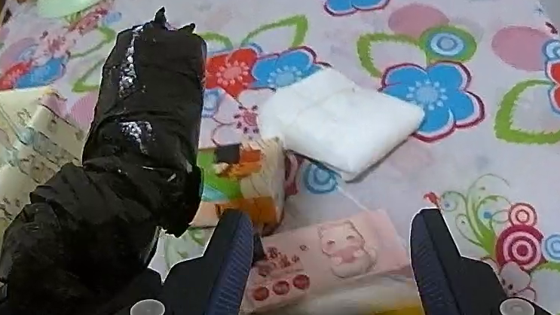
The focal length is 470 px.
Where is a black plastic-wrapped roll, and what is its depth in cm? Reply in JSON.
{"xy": [80, 239], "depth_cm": 9.5}
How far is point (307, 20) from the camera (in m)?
0.427
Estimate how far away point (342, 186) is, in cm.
28.2
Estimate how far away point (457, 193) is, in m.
0.265
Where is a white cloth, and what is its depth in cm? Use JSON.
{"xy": [340, 123], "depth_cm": 28.8}
